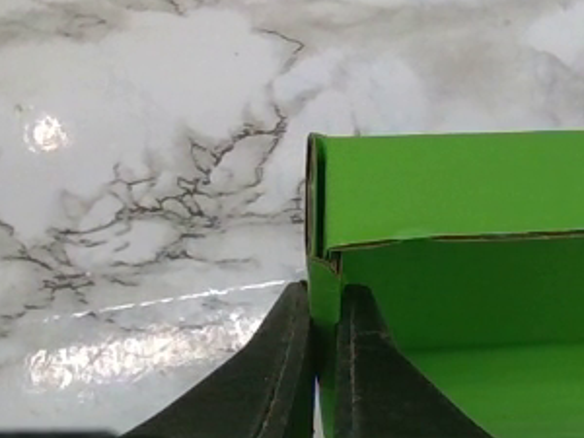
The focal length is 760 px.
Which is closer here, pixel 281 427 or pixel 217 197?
pixel 281 427

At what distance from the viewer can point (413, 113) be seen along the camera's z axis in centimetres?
24.0

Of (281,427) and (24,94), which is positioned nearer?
(281,427)

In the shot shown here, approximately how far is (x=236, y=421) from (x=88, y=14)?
20.6 centimetres

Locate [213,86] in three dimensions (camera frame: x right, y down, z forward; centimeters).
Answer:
(-2.5, -4.3, 24.8)

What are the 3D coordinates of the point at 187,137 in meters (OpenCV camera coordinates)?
(-0.032, -0.026, 0.244)

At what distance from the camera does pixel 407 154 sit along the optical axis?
4.45 inches

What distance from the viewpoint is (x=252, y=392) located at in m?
0.093

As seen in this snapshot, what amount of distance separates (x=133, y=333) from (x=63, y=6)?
0.370 ft

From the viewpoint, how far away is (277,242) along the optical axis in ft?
0.763

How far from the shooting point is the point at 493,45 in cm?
24.3

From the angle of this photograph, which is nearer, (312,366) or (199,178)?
(312,366)

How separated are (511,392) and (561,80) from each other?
11.2cm

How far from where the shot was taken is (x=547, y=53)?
0.241 metres

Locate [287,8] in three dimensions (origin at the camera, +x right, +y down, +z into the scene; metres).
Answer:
(-0.001, -0.070, 0.253)

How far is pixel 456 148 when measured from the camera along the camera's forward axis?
11.3 cm

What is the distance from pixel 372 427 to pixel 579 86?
188mm

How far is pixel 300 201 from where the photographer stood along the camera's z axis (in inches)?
9.26

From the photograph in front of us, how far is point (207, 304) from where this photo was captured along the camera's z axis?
23.0cm

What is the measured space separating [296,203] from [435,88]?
5.8cm
